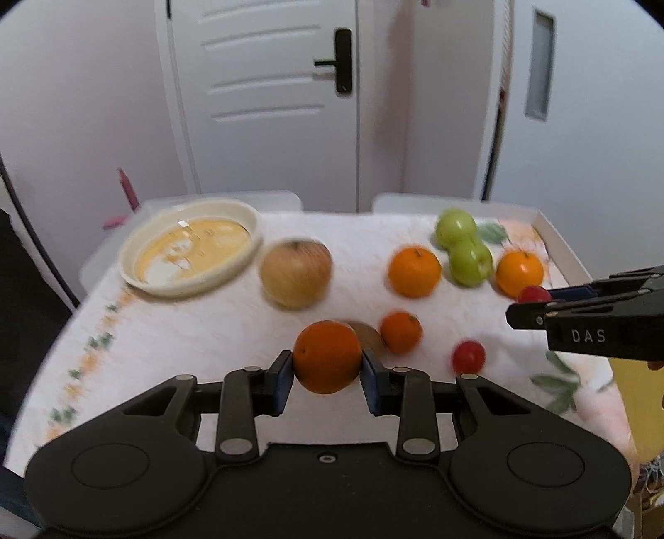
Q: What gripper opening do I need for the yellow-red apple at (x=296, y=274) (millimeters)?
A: Maybe 67 millimeters.
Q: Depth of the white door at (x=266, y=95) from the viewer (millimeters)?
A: The camera is 1061 millimeters from the white door at (x=266, y=95).
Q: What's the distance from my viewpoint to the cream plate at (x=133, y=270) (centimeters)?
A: About 34.7 centimeters from the camera.
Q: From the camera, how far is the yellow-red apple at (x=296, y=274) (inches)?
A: I'd say 10.7 inches.
